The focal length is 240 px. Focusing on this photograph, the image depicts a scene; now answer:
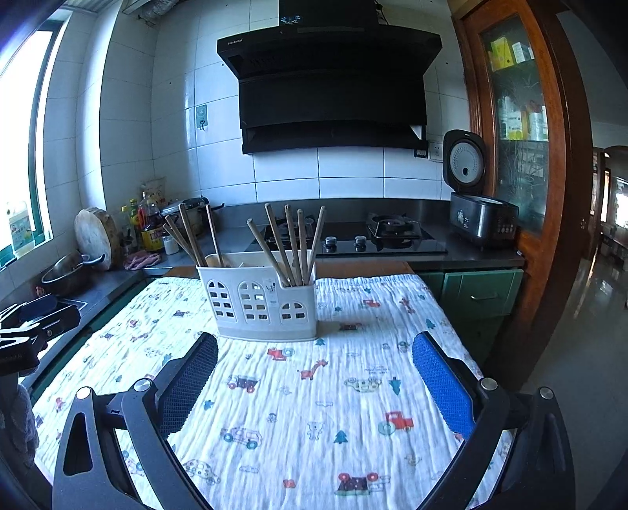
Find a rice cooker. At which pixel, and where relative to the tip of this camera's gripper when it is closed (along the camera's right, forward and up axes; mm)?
(478,216), offset (640, 633, 234)

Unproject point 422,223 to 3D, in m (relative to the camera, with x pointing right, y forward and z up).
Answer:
(0.557, 1.126, 0.223)

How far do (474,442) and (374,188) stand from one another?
1224mm

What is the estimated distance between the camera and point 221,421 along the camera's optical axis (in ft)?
0.820

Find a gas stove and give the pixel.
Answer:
(353, 235)

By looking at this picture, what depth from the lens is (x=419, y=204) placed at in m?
1.141

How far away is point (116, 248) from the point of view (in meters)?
0.768

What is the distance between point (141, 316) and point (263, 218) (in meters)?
0.847

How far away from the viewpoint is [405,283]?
0.561 m

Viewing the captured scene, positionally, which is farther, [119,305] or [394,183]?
[394,183]

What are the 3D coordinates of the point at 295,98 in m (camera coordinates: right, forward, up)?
(-0.079, 0.904, 0.767)

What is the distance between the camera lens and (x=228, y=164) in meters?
1.136

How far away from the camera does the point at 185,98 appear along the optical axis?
0.968 metres

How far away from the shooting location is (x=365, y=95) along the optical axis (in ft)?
2.881

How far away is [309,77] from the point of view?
0.852 m

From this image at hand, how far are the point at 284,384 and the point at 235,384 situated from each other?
73 mm

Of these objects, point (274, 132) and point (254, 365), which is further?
point (274, 132)

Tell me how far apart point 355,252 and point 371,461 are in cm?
69.5

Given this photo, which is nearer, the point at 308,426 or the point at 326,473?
the point at 326,473
